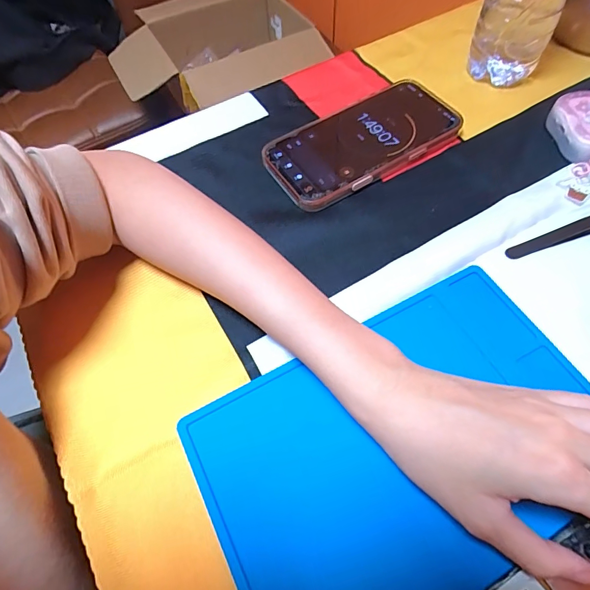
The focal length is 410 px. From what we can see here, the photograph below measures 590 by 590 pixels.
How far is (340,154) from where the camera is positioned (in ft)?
1.104

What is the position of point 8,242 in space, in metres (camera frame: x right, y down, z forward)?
(-0.152, -0.028, 0.216)

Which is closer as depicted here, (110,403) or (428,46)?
(110,403)

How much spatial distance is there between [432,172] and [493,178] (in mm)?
48

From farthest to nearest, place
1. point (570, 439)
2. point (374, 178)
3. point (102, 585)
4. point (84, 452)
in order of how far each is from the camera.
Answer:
point (374, 178) → point (84, 452) → point (102, 585) → point (570, 439)

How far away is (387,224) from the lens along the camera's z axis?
1.026 feet

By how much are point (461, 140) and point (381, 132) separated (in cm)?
7.3

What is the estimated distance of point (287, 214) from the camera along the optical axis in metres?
0.323

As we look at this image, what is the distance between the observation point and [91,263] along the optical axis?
0.300 meters

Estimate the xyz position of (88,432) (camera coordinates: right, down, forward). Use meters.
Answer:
(-0.126, 0.085, 0.249)

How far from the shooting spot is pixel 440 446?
19.4cm

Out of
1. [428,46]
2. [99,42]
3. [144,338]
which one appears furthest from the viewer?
[99,42]

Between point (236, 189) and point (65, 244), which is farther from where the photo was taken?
point (236, 189)

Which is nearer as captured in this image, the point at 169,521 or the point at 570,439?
the point at 570,439

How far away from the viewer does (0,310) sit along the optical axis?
8.33 inches

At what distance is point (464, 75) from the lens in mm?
402

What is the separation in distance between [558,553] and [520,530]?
2.0 cm

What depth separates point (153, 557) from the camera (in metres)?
0.215

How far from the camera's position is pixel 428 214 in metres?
0.316

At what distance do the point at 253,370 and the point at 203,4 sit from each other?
3.061 feet

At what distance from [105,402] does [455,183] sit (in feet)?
1.015

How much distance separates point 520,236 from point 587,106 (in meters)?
0.134

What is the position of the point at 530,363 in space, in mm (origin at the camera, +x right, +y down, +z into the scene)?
(147, 43, 253)
